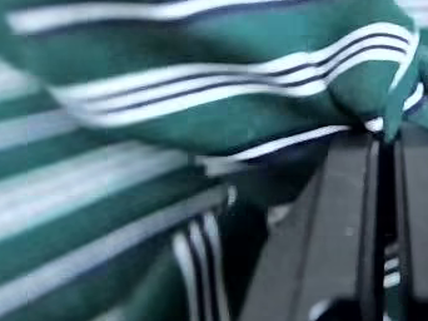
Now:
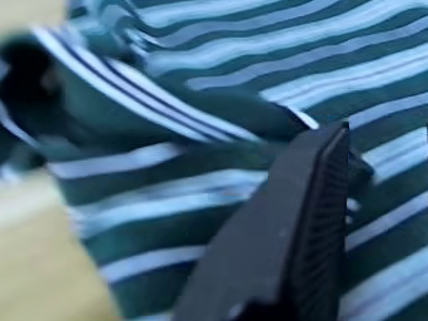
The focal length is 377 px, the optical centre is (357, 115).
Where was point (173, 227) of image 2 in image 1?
moved
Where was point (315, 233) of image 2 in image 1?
on the gripper
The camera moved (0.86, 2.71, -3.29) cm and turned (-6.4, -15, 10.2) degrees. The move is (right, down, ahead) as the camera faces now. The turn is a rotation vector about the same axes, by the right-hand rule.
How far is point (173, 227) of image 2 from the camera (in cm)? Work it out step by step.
Same point in image 1: it moved, so can't triangulate
Depth by eye ≈ 10.0 cm
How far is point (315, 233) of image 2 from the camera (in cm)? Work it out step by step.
Same point in image 1: it moves with the camera, so can't triangulate
Depth by eye ≈ 6.5 cm
